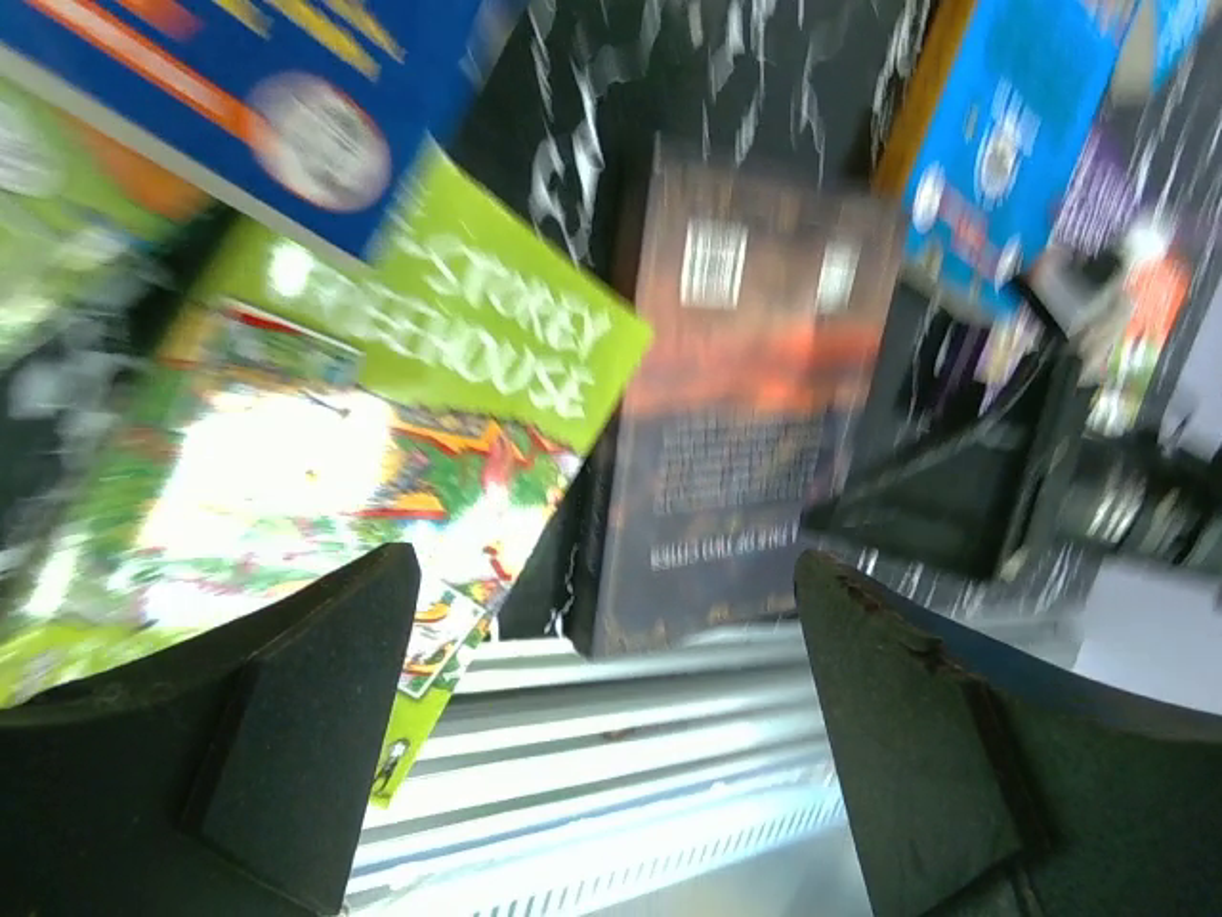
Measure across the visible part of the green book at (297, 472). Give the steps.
True span: about 12.9 cm
Endpoints: (141, 384), (507, 591)
Span in the image = sqrt((507 - 141)^2 + (591 - 384)^2) = 420 px
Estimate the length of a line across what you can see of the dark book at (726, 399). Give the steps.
True span: about 21.0 cm
Endpoints: (673, 643), (777, 171)
Span in the image = sqrt((777 - 673)^2 + (643 - 171)^2) = 483 px
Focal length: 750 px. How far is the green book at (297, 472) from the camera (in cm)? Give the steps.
Depth = focal length * true span / span in the image = 750 * 12.9 / 420 = 23.0 cm
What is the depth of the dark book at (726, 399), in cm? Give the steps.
Depth = focal length * true span / span in the image = 750 * 21.0 / 483 = 32.6 cm
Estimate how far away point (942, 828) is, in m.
0.084
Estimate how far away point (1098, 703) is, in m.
0.071
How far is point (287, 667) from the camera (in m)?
0.089
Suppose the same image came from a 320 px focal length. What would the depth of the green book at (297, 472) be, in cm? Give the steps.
Depth = focal length * true span / span in the image = 320 * 12.9 / 420 = 9.8 cm
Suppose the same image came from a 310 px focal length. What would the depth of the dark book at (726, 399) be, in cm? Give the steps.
Depth = focal length * true span / span in the image = 310 * 21.0 / 483 = 13.5 cm
